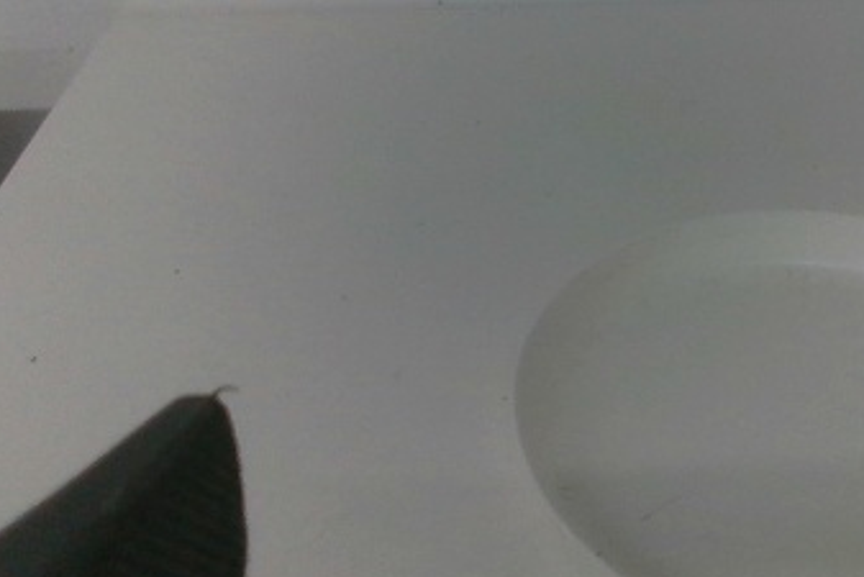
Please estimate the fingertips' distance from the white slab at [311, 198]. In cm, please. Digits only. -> 37
